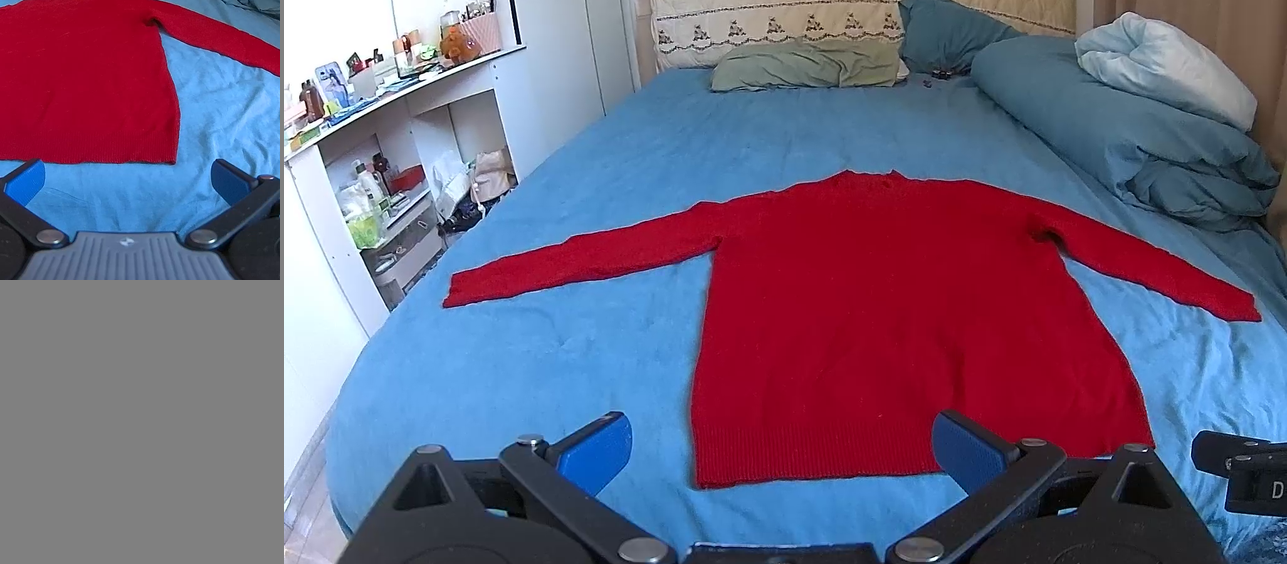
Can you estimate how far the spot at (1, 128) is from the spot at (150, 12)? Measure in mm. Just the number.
437

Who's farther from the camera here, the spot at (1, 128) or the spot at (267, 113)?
spot at (267, 113)

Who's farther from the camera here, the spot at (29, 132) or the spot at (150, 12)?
spot at (150, 12)

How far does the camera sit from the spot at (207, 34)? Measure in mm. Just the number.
543

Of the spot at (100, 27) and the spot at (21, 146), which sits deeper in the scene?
spot at (100, 27)

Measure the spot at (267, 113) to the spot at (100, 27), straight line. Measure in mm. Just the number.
398

